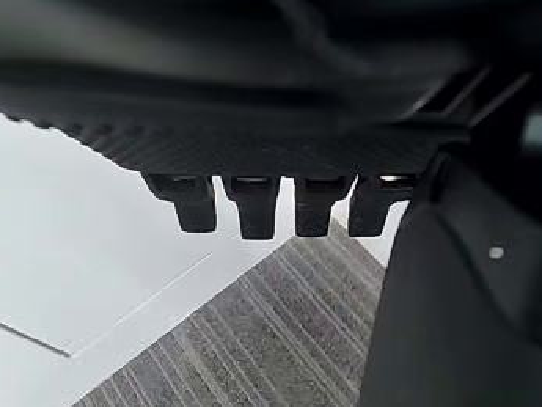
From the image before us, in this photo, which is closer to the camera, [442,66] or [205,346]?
[442,66]

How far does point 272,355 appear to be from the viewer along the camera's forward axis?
0.61 metres

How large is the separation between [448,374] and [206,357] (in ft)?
2.04

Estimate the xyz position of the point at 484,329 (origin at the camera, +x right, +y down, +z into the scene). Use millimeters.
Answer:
(23, 13, 48)

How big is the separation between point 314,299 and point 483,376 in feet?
2.00

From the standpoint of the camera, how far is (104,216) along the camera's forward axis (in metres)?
0.47

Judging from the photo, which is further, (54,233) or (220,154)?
(54,233)

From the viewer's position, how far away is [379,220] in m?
0.12

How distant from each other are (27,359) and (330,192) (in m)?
0.56

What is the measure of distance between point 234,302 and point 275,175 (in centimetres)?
60.3

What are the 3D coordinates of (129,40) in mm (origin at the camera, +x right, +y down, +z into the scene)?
(-15, -17, 55)

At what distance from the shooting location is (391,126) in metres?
0.07

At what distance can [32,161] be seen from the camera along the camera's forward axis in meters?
0.40

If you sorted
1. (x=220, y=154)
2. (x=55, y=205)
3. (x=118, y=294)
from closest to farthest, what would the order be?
(x=220, y=154), (x=55, y=205), (x=118, y=294)

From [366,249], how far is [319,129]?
0.62 meters

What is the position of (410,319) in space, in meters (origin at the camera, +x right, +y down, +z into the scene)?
(0.018, 0.015, 0.059)

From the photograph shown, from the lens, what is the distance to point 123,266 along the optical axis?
1.737 ft

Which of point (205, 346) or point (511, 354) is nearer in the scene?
point (511, 354)

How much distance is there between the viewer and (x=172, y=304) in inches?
24.82

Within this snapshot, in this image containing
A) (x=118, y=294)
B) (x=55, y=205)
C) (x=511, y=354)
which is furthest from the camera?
(x=118, y=294)

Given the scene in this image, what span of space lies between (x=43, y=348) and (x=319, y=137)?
57.4 centimetres

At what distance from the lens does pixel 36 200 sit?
1.380 feet

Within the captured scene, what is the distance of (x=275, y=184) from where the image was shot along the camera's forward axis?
11.3cm
